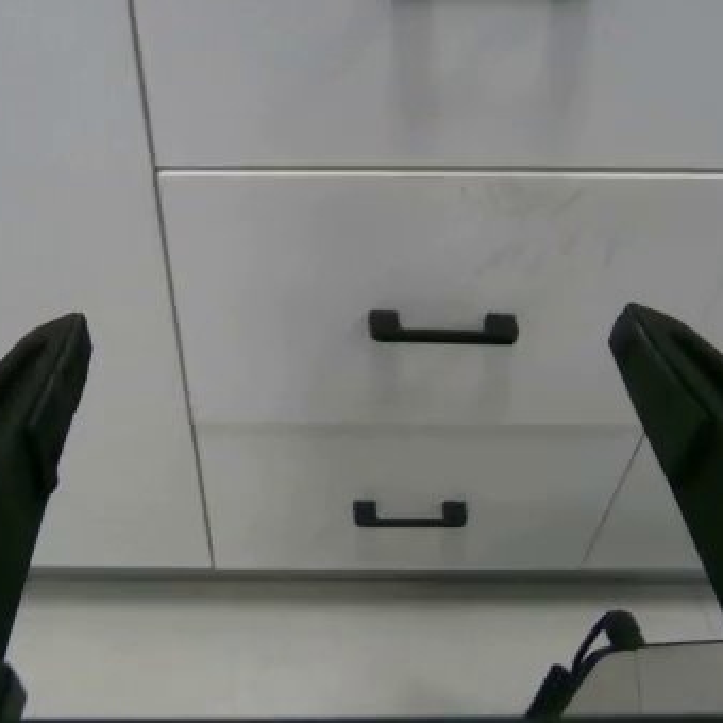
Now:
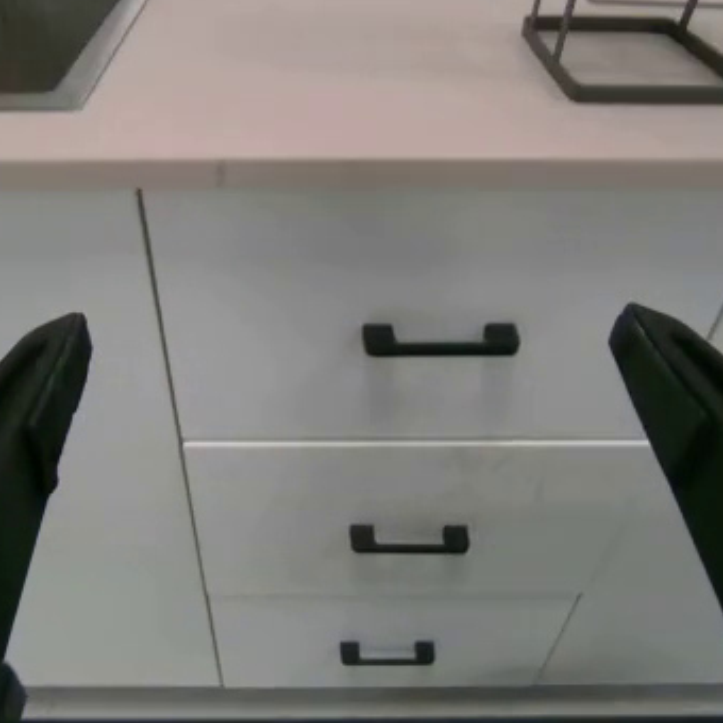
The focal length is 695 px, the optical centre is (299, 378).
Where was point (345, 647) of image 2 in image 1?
[360, 506]
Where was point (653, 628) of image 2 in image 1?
out of view
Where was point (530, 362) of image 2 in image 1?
[613, 18]
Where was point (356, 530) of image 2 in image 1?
[379, 311]
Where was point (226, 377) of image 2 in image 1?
[217, 42]
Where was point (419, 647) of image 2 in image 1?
[448, 508]
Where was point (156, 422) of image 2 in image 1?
[128, 123]
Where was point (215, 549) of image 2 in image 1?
[206, 345]
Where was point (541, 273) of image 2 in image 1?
out of view
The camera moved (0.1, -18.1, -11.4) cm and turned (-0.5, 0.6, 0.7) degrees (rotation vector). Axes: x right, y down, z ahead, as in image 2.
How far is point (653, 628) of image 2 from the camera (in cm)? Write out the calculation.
Match in image 1: out of view, so can't triangulate
Depth ≈ 70.7 cm
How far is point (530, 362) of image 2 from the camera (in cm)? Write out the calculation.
Match in image 1: (613, 18)
Lens distortion: small
Without the rotation = (613, 18) rotated by (0.5, -0.6, -0.7) degrees = (601, 8)
Parallax in y = 8 − 362 = -354 px
Pixels from centre = 8 − 378 = -370 px
Depth = (focal length × move down − pixels from centre × move ahead) / parallax = (695 × (-18.1) − (-370) × (-11.4)) / (-354) = (-12579.5 − 4218) / (-354) = -16797.5 / (-354) = 47.5 cm
